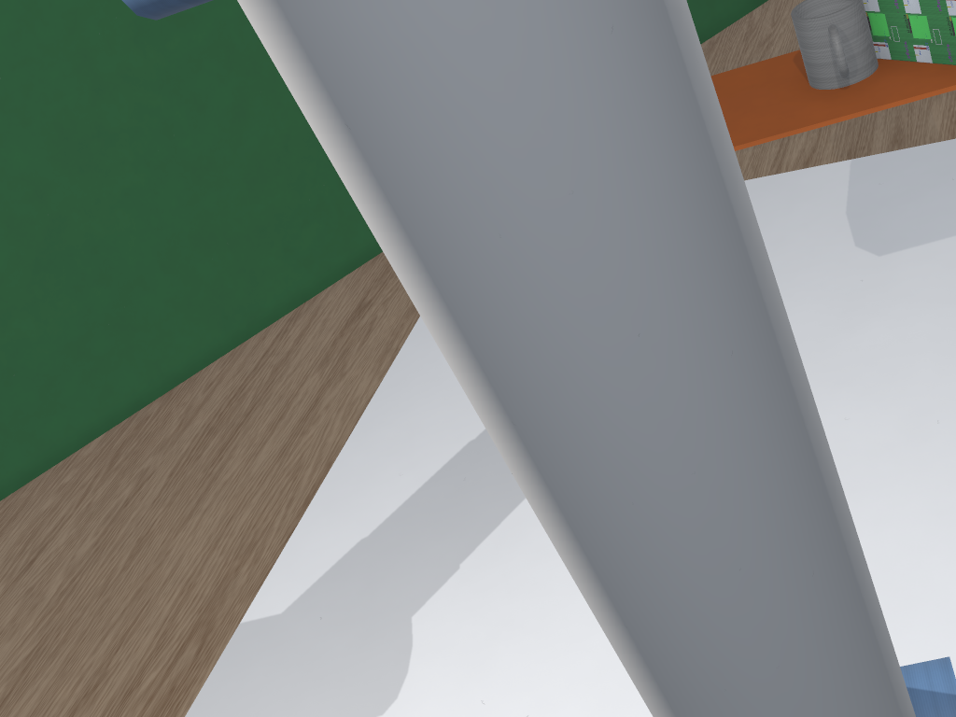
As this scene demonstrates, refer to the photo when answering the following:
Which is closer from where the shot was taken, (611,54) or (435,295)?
(611,54)

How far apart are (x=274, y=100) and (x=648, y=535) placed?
3203 mm

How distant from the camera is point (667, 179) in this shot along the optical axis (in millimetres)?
187

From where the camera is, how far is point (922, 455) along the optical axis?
0.786m

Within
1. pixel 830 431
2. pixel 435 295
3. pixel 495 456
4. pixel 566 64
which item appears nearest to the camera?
pixel 566 64

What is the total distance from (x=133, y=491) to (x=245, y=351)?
510mm

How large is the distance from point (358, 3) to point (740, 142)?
4.556 feet

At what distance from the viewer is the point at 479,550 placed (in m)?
0.856

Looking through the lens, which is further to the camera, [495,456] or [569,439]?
[495,456]

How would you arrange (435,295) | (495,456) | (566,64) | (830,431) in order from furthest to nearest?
(495,456) → (830,431) → (435,295) → (566,64)

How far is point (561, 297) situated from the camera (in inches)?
7.58

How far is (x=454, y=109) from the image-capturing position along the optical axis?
0.557 feet

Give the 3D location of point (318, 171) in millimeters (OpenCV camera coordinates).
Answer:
(-371, -436, 3437)

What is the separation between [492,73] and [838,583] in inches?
5.29

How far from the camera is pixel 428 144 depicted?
0.174 metres

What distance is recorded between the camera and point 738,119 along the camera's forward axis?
156.1 centimetres

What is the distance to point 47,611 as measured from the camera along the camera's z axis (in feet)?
8.869

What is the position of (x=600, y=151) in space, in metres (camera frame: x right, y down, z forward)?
(0.015, -0.025, 0.179)

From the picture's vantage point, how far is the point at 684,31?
187 millimetres

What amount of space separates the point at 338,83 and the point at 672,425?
7.3 cm

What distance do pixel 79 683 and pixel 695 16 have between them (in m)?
2.466

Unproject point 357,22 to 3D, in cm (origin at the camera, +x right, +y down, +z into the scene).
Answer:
(-1.3, -3.7, 16.2)
